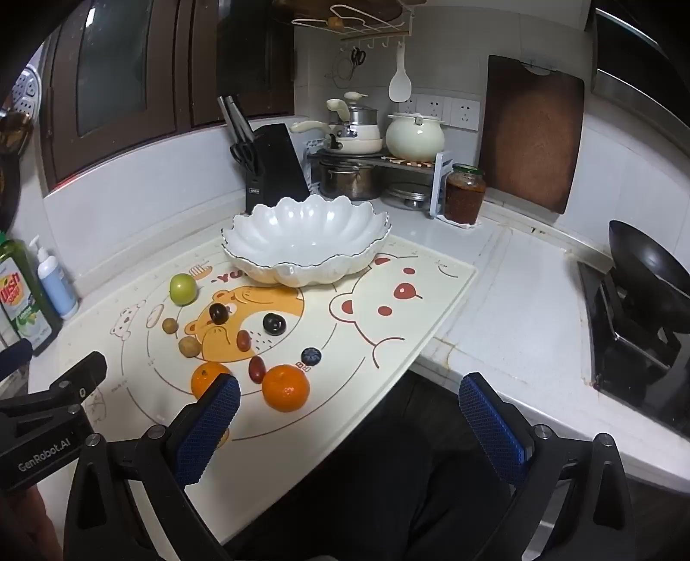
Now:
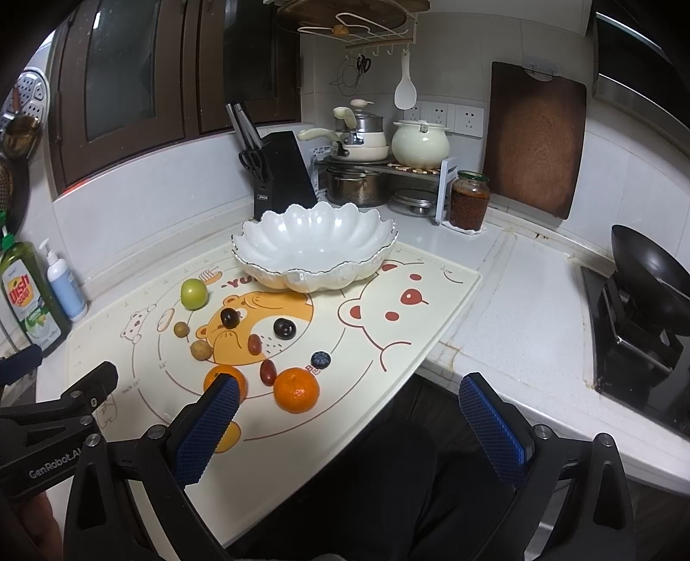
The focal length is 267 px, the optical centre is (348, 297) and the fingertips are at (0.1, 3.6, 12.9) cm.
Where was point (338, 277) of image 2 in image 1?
[329, 271]
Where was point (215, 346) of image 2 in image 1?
[204, 342]
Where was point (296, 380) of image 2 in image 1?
[285, 378]
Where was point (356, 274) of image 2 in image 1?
[348, 267]
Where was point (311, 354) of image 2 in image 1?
[301, 350]
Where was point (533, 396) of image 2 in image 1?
[531, 394]
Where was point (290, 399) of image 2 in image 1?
[278, 398]
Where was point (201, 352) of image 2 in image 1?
[189, 349]
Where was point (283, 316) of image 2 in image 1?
[273, 311]
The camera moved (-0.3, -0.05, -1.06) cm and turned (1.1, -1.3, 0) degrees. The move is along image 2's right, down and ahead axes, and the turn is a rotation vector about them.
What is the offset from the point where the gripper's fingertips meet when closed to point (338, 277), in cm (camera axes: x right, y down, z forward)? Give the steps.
Same point in image 1: (329, 271)
Lens distortion: small
Corrected for the turn = (329, 271) rotated by (-1.1, 1.3, 0) degrees = (335, 276)
Parallax in x = 335 - 338 = -3 px, too small to triangulate
Estimated depth ~ 35.3 cm
Right of the camera = (x - centre x) * depth / focal length = (338 - 348) * 35.3 / 267 = -1.3 cm
Down from the camera = (y - centre y) * depth / focal length = (277 - 297) * 35.3 / 267 = -2.6 cm
Offset = (right, down, depth) - fingertips = (-1.3, -2.6, 35.3) - (0.1, 3.6, 12.9) = (-1.4, -6.2, 22.4) cm
Between the fingers? no
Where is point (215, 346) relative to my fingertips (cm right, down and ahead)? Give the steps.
Same point in image 1: (204, 342)
Lens distortion: too large to triangulate
Estimated depth ~ 31.8 cm
Right of the camera ~ -17.7 cm
Down from the camera ~ 6.5 cm
Offset = (right, down, depth) - fingertips = (-17.7, 6.5, 31.8) - (0.1, 3.6, 12.9) = (-17.8, 2.9, 18.9) cm
Between the fingers? no
